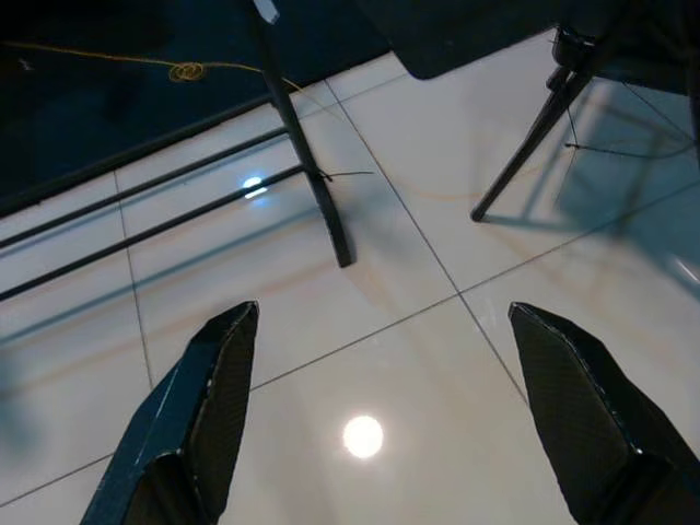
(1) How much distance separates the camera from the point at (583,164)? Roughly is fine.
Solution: 88 cm
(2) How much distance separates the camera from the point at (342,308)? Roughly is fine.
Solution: 81 cm
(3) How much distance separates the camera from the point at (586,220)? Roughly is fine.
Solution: 82 cm
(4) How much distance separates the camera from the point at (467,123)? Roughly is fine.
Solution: 97 cm
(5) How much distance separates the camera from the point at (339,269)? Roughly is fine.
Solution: 85 cm
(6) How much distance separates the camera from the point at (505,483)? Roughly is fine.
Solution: 63 cm
